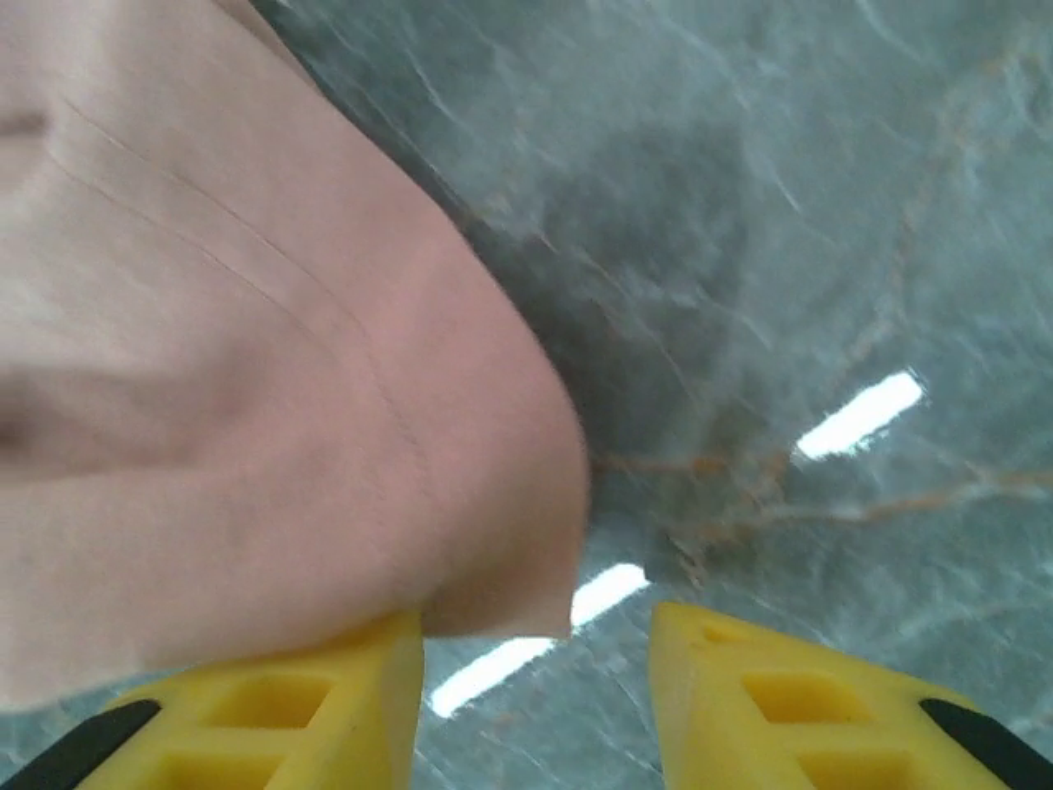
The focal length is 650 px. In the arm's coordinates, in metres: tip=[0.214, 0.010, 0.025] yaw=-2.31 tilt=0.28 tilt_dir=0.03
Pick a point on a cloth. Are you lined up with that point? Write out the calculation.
Cloth: pixel (287, 427)
Where the gripper would land: (544, 605)
Gap right in the picture ≈ -0.038 m
Gap up in the picture ≈ 0.029 m
Picture right, in the arm's axes = (cos(yaw), sin(yaw)) = (cos(-2.31), sin(-2.31)) = (-0.674, -0.739)
Picture up, in the arm's axes = (-sin(yaw), cos(yaw)) = (0.739, -0.674)
Move = gap right * picture right + gap up * picture up = -0.038 * (-0.674, -0.739) + 0.029 * (0.739, -0.674) = (0.047, 0.009) m
Target = tip + move = (0.214, 0.010) + (0.047, 0.009) = (0.261, 0.019) m
Length of the move = sqrt(0.047^2 + 0.009^2) = 0.048 m
Lined up (within 0.02 m)? 0.048 >= 0.02, so no
